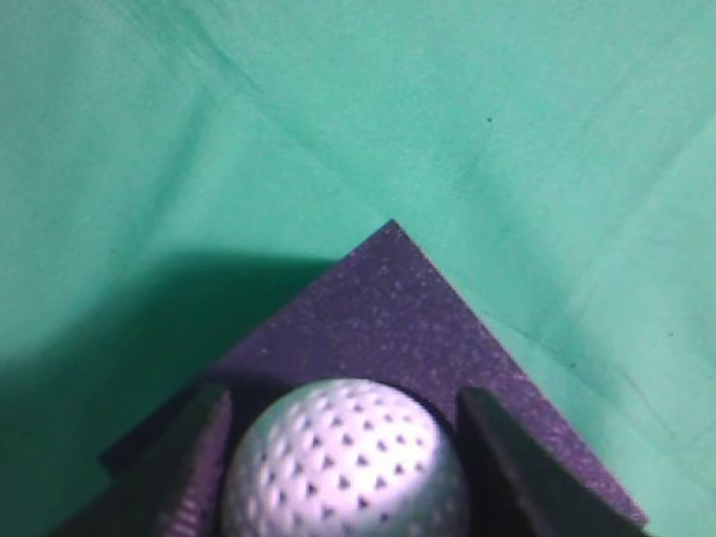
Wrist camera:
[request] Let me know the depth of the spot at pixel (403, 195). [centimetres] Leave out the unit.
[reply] 24.0
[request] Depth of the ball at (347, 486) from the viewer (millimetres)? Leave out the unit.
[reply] 99
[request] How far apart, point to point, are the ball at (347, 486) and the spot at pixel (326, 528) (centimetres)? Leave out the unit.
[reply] 0.6
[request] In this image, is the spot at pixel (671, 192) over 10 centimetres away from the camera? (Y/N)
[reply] Y
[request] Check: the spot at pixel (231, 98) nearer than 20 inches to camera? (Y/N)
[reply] Y
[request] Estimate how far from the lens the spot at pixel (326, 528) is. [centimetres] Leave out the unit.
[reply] 9.6
